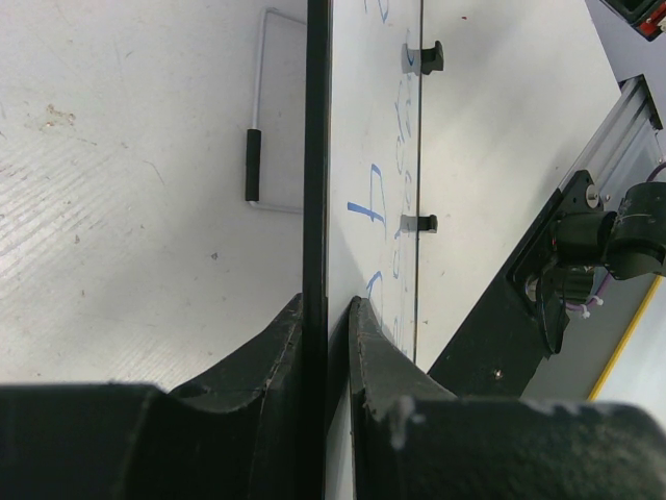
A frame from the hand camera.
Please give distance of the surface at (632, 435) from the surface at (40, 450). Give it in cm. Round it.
~4 centimeters.

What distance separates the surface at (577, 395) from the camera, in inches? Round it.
~22 inches.

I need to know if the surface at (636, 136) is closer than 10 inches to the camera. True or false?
False.

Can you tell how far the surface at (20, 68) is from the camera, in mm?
~265 millimeters.

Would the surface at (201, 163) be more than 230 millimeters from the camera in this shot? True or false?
True.

